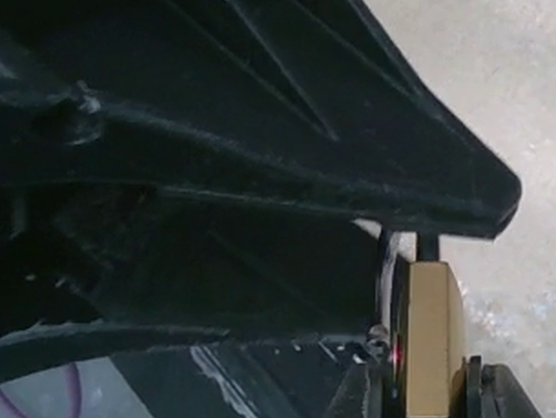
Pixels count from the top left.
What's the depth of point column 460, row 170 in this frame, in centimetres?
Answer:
14.2
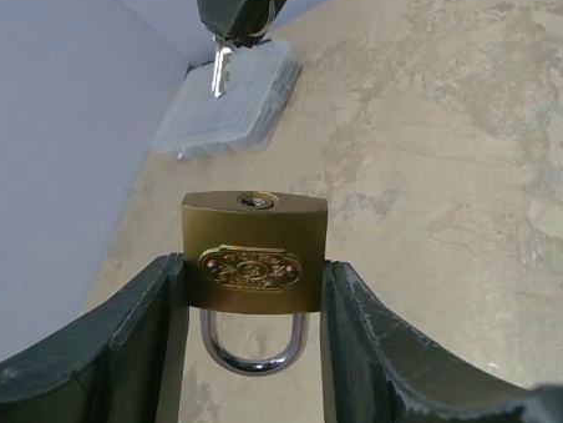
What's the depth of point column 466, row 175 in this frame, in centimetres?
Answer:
39.8
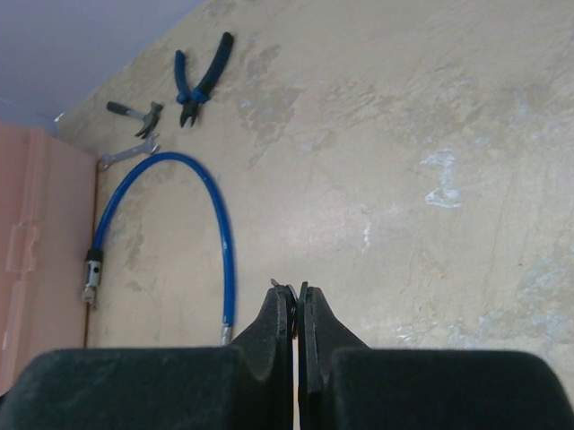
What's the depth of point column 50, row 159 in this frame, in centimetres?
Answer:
64.5
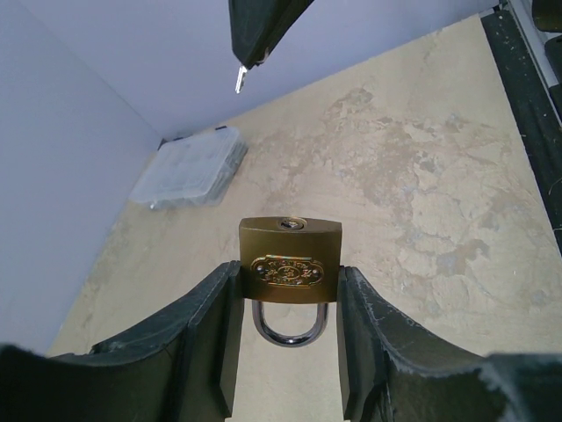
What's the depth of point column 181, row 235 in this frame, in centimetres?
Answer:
60.4
